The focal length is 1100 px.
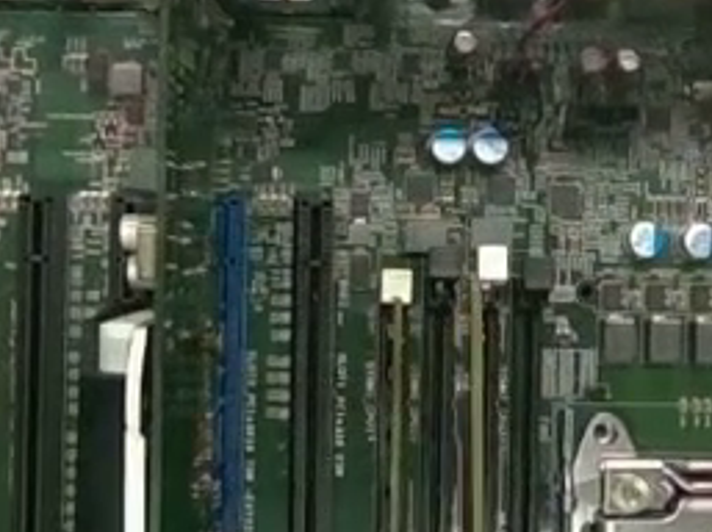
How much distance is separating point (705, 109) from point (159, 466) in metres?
0.15

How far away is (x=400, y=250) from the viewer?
0.832 ft

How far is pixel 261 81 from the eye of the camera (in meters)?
0.25

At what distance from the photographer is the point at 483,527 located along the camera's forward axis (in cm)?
25.2

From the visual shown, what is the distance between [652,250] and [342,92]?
0.08m

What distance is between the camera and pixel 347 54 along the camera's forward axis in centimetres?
25.3

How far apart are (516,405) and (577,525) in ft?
0.10

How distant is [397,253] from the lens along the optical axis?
254mm

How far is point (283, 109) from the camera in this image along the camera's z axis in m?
0.25

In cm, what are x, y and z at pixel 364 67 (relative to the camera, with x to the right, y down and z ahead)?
(0.2, -4.6, 25.3)

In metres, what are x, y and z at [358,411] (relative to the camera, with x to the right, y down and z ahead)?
(0.001, 0.033, 0.254)

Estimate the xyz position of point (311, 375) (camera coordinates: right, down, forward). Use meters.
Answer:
(-0.010, 0.024, 0.249)

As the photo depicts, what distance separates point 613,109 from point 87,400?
13.4cm

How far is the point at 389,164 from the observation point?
25.4cm

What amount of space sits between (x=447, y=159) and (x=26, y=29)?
0.10 meters

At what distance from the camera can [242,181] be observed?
0.834ft

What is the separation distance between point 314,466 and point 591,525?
64 millimetres

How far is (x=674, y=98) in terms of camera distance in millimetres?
252
